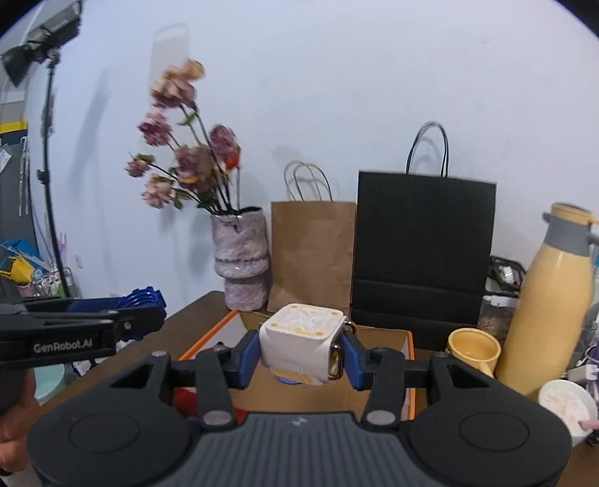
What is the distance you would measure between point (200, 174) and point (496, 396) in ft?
1.786

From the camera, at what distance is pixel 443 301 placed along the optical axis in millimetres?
460

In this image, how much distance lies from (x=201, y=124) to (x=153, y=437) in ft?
2.548

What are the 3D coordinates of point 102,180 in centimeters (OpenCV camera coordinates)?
(-86.1, -39.3, 93.7)

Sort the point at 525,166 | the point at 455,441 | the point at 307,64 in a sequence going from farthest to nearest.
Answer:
the point at 307,64, the point at 525,166, the point at 455,441

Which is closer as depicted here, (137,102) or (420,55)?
(420,55)

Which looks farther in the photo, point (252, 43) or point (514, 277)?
point (252, 43)

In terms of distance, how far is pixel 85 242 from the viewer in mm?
1155

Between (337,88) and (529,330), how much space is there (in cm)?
59.3

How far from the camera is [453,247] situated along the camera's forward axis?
1.406 feet

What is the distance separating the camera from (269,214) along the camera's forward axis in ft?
2.221

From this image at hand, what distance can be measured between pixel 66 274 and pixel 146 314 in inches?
72.00

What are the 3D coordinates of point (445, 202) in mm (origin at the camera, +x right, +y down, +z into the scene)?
(242, -115, 414)

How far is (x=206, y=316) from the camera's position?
2.132 feet

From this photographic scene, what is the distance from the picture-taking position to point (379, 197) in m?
0.464

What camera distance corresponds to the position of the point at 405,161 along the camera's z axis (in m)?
0.514

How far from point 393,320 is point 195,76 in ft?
1.821

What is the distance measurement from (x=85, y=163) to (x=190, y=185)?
1011 mm

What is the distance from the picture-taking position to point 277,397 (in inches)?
15.74

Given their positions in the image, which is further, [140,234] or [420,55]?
[140,234]

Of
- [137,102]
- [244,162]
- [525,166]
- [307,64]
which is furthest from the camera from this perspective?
[137,102]

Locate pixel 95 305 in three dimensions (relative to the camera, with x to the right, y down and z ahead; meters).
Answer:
(-0.171, 0.029, 0.184)

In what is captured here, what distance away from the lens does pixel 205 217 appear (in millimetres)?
766
